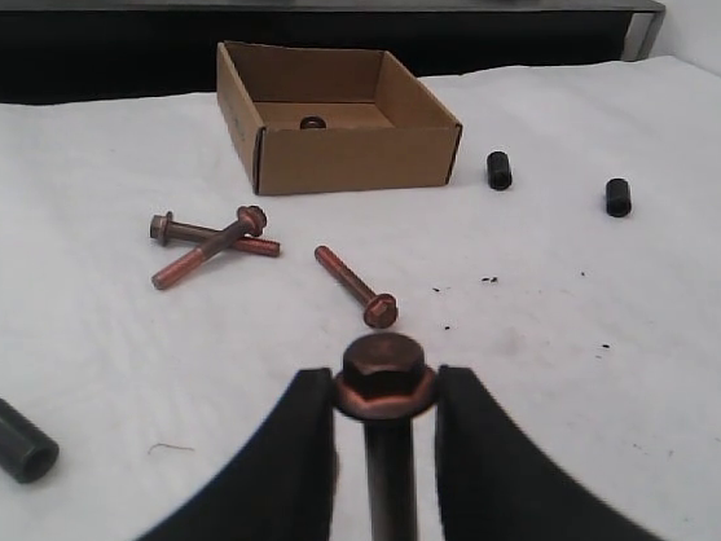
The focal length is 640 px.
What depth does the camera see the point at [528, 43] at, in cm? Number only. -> 76.4
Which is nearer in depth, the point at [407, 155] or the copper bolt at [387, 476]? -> copper bolt at [387, 476]
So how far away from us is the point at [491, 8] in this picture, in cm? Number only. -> 71.2
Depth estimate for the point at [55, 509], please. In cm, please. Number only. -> 24.0
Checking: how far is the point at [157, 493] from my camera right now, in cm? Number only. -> 24.9
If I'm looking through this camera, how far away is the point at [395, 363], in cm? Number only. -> 10.7
